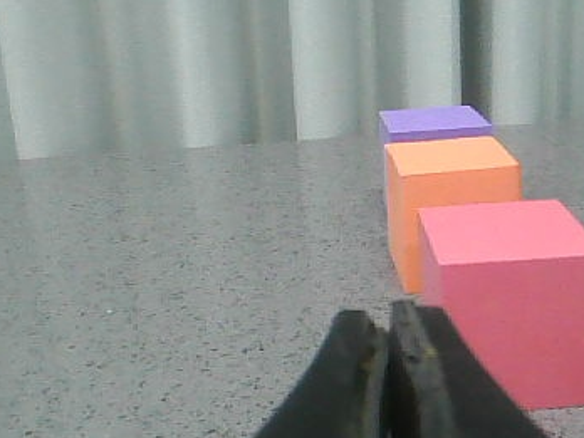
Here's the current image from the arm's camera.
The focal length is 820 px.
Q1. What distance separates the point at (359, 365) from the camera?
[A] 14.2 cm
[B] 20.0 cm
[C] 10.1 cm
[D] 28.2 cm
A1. C

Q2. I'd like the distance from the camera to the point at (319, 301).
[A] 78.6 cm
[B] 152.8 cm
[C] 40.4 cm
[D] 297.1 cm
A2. C

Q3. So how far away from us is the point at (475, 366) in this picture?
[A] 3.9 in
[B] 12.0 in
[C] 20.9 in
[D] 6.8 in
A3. A

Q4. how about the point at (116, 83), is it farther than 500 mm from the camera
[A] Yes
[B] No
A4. A

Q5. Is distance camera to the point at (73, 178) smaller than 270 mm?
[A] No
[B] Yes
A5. A

